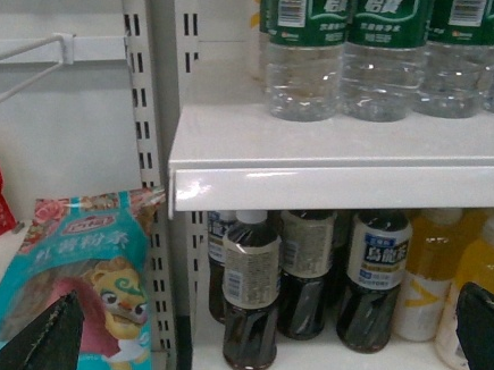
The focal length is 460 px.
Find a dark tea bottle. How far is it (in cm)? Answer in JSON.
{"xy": [382, 230], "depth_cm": 46.9}
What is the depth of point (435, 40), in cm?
37.4
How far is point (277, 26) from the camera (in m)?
0.360
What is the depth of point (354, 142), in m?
0.349
